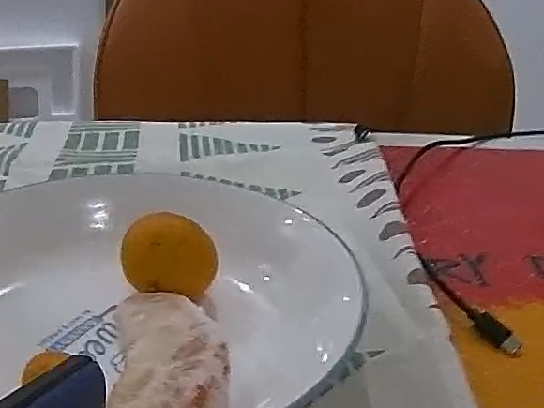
Input: Planning a pinch grasp: is the small orange fruit located at (166, 250) narrower than the 90 millimetres finger gap?
(A) Yes (B) No
Output: (A)
Input: Say the depth of the white plate.
(A) 165 millimetres (B) 87 millimetres (C) 312 millimetres
Output: (C)
Input: How far does the small orange fruit located at (166, 250) lie from the point of view of this shot?
(A) 84 millimetres (B) 156 millimetres (C) 292 millimetres (D) 45 millimetres
Output: (C)
